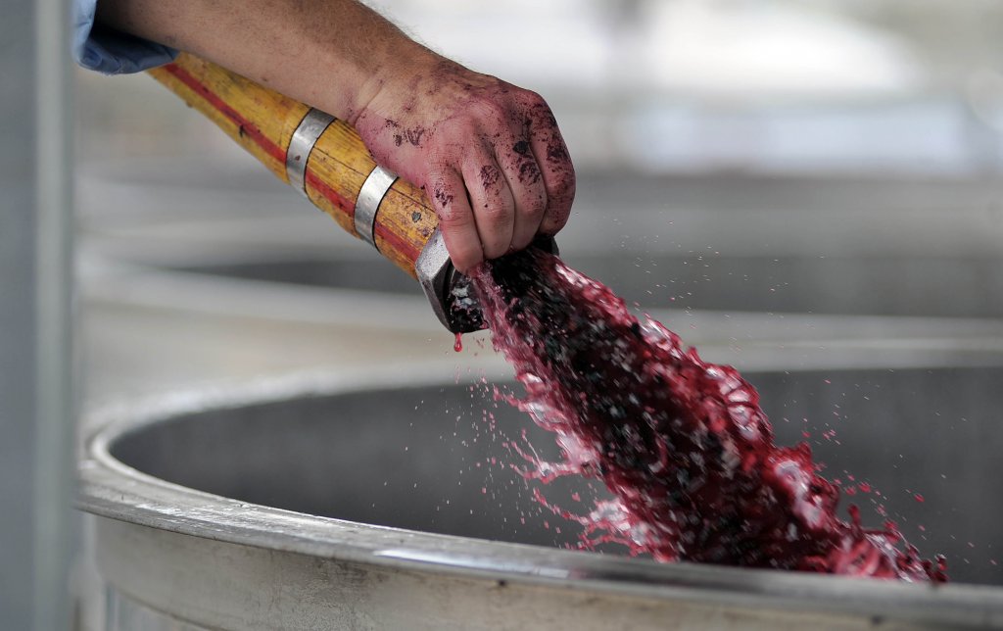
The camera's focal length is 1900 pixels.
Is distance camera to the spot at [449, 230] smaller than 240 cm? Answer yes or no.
yes
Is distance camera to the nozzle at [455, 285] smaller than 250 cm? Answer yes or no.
yes
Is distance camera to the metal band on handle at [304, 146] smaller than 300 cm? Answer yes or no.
yes
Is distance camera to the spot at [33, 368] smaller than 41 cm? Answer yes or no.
no
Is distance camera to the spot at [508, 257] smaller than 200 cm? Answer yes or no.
yes
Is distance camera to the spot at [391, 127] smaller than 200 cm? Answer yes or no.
yes
